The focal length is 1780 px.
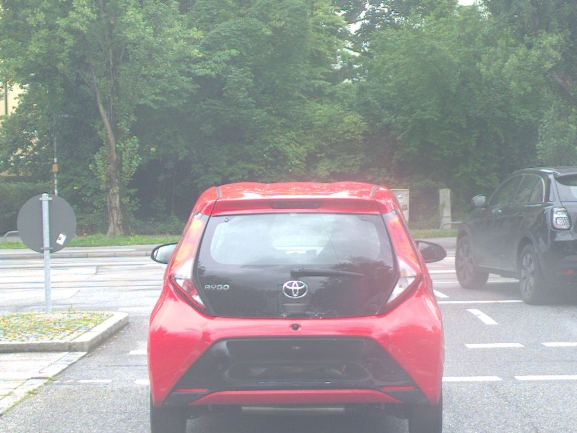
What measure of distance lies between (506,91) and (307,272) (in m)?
38.8

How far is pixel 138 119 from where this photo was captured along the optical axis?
43.8 meters

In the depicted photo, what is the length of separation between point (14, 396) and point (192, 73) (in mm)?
35828

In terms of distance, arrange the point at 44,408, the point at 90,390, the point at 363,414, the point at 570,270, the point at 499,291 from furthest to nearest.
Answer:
the point at 499,291 → the point at 570,270 → the point at 90,390 → the point at 44,408 → the point at 363,414

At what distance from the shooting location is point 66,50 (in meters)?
42.8

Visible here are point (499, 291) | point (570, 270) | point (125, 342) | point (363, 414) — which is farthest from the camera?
point (499, 291)

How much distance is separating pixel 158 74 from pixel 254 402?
40.9 metres

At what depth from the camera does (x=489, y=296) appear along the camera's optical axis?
2119cm

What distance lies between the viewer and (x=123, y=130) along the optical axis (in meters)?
43.9

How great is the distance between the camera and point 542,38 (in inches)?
1635

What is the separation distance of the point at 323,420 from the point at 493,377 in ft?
13.7

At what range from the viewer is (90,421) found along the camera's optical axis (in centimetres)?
1094

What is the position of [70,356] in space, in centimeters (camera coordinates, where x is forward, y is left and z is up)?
(1492, 182, -116)

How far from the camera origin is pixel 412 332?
30.1 feet

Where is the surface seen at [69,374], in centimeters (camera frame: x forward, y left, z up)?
(1358, 166, -119)

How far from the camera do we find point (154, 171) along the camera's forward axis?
52304 mm

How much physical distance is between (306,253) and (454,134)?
40568mm

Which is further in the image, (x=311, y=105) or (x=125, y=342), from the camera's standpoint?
(x=311, y=105)

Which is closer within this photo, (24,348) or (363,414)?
(363,414)

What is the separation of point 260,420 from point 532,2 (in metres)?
33.0

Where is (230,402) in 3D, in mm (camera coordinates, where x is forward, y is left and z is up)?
(9168, 298, -949)

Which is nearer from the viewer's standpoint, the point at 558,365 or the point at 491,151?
the point at 558,365

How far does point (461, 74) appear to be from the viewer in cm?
4987
